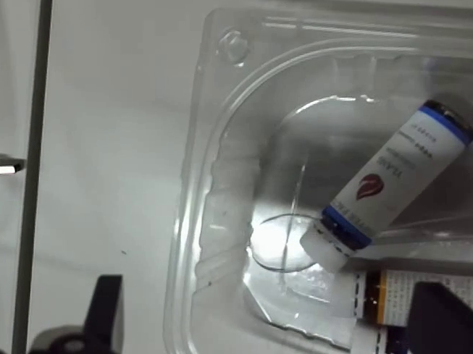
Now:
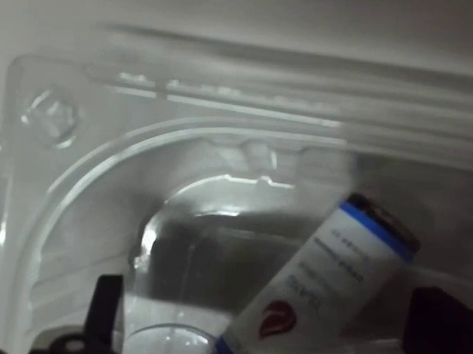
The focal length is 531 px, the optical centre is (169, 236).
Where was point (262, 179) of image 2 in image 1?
[361, 96]
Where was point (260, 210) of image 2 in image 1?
[358, 122]
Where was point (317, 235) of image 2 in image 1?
[400, 129]
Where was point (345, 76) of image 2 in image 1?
[420, 19]
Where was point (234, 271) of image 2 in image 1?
[337, 166]
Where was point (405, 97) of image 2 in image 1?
[465, 31]
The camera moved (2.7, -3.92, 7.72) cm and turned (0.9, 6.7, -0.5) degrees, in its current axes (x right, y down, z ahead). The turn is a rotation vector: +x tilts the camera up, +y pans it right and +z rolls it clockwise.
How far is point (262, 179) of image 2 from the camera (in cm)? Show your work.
Match in image 1: (361, 96)
Lens distortion: small
With the camera's turn undone = (361, 96) rotated by (-0.9, -6.7, 0.5) degrees = (294, 111)
Disparity in y = 111 - 179 = -68 px
Pixels from centre = 111 - 236 = -125 px
Depth = (focal length * move down - pixels from centre * move ahead) / disparity = (531 * (-3.92) - (-125) * 7.72) / (-68) = (-2081.52 - (-965)) / (-68) = -1116.52 / (-68) = 16.4 cm
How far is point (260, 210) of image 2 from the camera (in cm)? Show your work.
Match in image 1: (358, 122)
Lens distortion: small
With the camera's turn undone = (358, 122) rotated by (-0.9, -6.7, 0.5) degrees = (291, 136)
Disparity in y = 136 - 210 = -74 px
Pixels from centre = 136 - 236 = -100 px
Depth = (focal length * move down - pixels from centre * move ahead) / disparity = (531 * (-3.92) - (-100) * 7.72) / (-74) = (-2081.52 - (-772)) / (-74) = -1309.52 / (-74) = 17.7 cm
